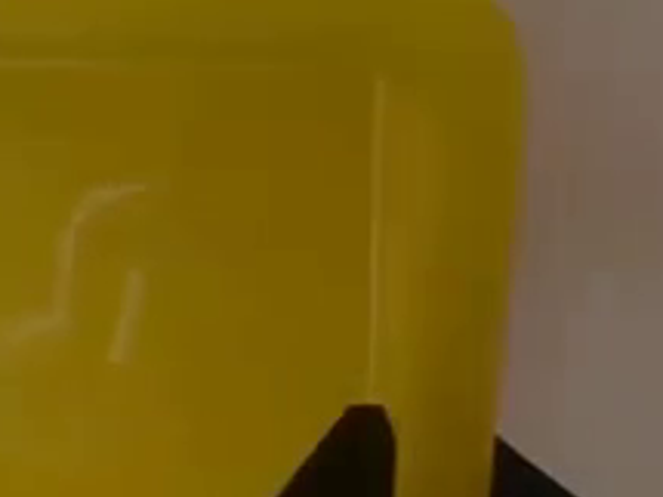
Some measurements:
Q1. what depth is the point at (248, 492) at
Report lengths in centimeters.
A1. Estimated at 18.3 centimeters.

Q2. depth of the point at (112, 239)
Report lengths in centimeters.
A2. 17.6 centimeters or so.

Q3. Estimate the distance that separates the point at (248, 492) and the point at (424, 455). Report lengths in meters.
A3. It comes to 0.122 meters.

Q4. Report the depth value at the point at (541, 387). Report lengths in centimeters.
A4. I'd estimate 20.8 centimeters.

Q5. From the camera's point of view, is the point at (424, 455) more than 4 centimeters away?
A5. yes

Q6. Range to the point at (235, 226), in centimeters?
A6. 17.4 centimeters, roughly.

